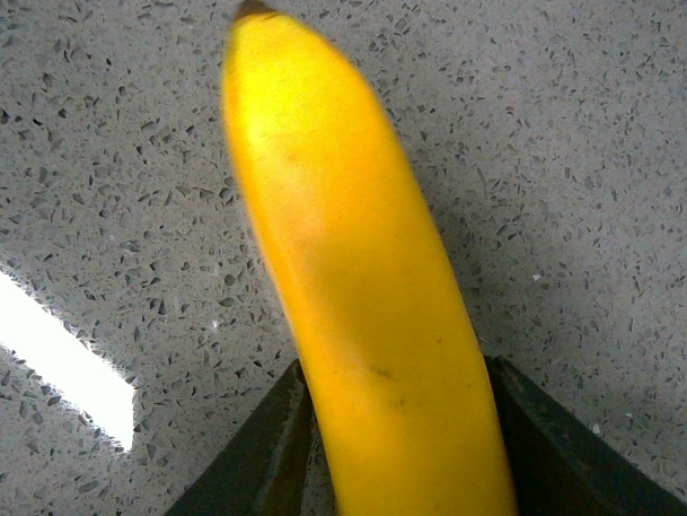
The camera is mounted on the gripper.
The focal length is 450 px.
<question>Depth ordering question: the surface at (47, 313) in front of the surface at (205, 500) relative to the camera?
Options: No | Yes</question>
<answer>No</answer>
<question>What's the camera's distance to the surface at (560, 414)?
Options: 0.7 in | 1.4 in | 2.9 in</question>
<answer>2.9 in</answer>
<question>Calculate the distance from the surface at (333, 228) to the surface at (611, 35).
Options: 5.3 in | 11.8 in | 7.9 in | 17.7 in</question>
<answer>5.3 in</answer>
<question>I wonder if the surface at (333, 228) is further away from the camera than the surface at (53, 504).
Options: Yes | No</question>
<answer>No</answer>
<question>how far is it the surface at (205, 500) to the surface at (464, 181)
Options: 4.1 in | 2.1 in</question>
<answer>4.1 in</answer>
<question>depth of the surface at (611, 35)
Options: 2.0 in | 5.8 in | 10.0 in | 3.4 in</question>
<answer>5.8 in</answer>
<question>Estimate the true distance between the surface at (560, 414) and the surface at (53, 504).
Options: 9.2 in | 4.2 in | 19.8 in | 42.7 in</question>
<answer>4.2 in</answer>
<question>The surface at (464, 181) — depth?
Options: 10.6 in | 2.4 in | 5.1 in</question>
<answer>5.1 in</answer>
